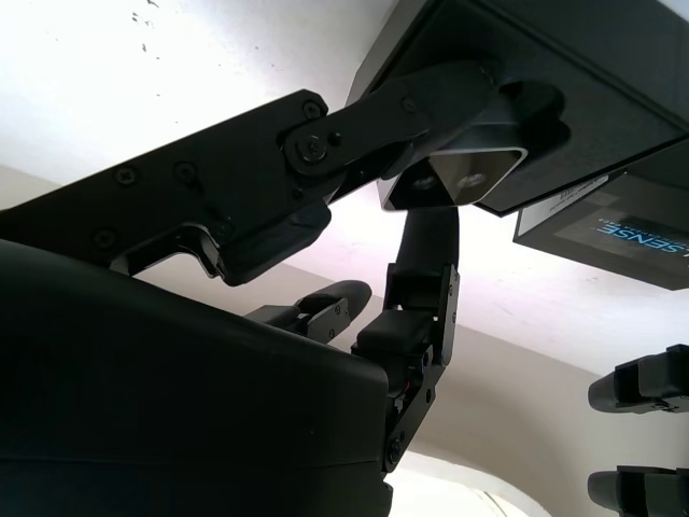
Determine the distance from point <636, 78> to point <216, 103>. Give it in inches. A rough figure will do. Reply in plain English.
Straight-line distance, point <636, 78> to point <216, 103>: 9 in.
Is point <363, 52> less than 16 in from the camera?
yes
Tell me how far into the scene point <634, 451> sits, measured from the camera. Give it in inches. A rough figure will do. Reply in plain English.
As far as I can tell, point <634, 451> is 42 in from the camera.
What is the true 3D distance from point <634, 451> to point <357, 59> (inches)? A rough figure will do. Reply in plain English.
distance from point <634, 451> to point <357, 59> is roughly 50 in
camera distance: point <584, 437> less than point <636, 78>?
no
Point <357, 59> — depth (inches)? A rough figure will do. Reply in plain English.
Point <357, 59> appears at a camera distance of 7 in.
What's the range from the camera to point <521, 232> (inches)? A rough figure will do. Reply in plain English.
The camera's distance to point <521, 232> comes out to 9 in.
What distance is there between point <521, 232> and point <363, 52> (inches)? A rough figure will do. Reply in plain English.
A string stretched from point <521, 232> to point <363, 52> would measure 5 in.
